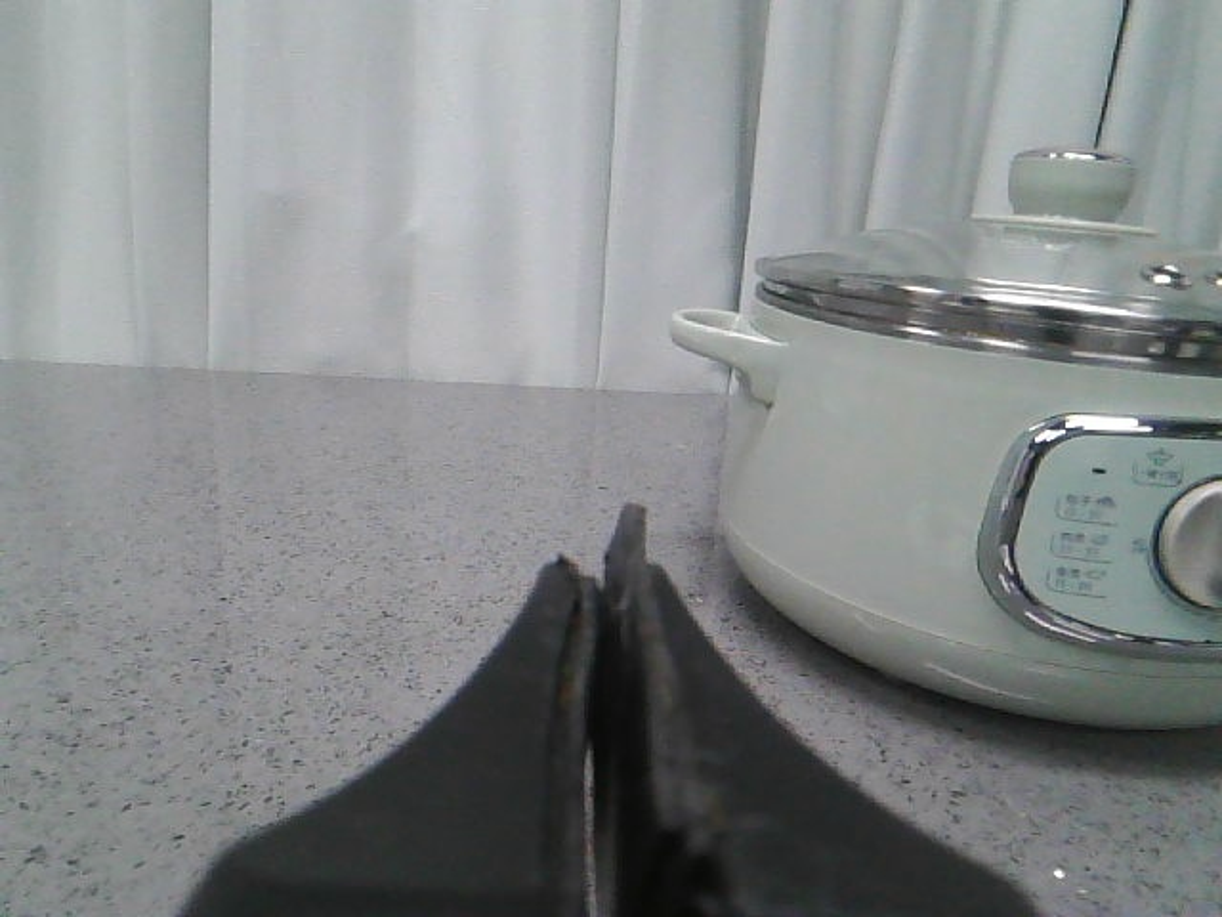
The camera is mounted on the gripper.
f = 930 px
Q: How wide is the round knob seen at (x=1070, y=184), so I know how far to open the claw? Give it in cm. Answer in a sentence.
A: The real-world width of the round knob seen at (x=1070, y=184) is close to 2.6 cm.
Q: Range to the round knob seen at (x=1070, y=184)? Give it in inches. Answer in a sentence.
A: The estimated depth of the round knob seen at (x=1070, y=184) from the camera is 14.2 in.
